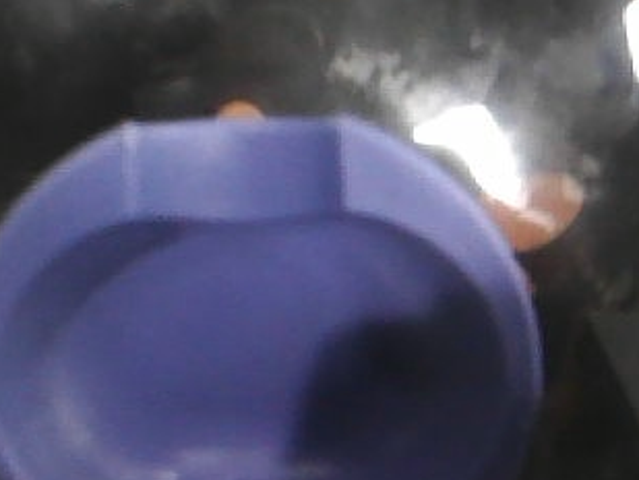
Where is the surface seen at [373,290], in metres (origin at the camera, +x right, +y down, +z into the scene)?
(0.005, 0.005, 0.097)

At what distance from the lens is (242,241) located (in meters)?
0.094

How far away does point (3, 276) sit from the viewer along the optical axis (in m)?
0.092

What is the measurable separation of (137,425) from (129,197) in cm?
2.4

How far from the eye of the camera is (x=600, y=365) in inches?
4.06

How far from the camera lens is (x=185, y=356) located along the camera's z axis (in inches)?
3.94

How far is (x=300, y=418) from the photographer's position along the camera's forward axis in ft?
0.331

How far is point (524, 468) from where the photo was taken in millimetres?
109

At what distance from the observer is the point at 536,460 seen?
113 millimetres

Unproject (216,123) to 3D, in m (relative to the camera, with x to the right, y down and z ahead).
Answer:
(-0.010, -0.011, 0.094)

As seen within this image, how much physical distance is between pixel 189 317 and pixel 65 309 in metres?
0.012

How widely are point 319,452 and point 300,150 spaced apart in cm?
3.0

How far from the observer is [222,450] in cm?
10.3

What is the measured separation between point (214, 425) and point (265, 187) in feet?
0.083

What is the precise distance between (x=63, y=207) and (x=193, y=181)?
12mm

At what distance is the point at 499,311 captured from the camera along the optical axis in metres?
0.096

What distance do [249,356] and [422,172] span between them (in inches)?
0.98

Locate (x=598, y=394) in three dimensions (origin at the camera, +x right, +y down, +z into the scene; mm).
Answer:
(27, 15, 103)
